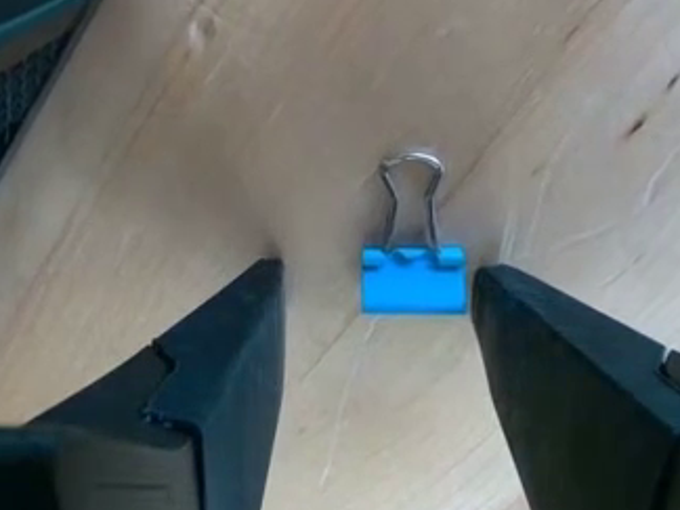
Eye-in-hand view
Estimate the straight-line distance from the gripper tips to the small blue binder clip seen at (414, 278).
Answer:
0.008m
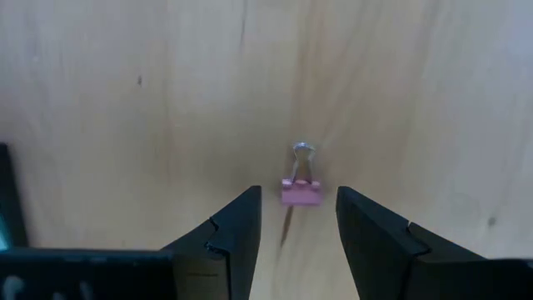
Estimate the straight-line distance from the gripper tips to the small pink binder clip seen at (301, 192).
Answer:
0.006m
